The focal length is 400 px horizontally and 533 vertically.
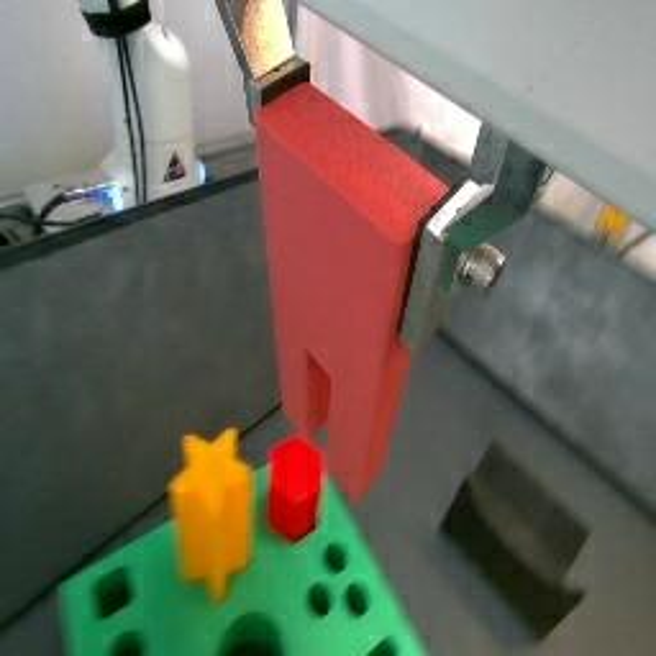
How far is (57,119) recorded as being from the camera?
780mm

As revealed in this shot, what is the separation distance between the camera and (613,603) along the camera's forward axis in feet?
1.386

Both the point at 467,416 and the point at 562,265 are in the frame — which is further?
the point at 562,265

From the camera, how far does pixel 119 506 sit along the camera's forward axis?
387mm

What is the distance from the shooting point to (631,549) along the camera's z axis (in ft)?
1.525

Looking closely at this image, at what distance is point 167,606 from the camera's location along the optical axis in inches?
12.33

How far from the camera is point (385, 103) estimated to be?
90.1cm

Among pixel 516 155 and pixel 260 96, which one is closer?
pixel 516 155

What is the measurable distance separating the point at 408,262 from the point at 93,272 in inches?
14.40

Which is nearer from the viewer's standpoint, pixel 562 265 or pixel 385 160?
pixel 385 160

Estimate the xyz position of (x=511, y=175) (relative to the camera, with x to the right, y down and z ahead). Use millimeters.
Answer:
(44, -27, 91)

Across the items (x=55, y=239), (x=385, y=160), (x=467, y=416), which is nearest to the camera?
(x=385, y=160)

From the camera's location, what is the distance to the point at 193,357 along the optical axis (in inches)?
17.33

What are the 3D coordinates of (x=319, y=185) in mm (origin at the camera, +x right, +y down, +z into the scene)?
(0, -33, 121)

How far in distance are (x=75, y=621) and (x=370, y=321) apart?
0.308 m

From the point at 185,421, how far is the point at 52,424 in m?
0.122

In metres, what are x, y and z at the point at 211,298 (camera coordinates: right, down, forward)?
(-0.124, -0.028, 0.457)

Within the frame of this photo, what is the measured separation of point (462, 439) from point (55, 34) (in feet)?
2.853

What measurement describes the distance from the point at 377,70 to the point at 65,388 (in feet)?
2.592

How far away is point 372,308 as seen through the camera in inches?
5.00

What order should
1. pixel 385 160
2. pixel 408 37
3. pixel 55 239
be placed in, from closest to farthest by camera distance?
pixel 408 37 → pixel 385 160 → pixel 55 239

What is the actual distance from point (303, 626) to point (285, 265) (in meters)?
0.254

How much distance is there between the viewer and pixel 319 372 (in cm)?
20.3
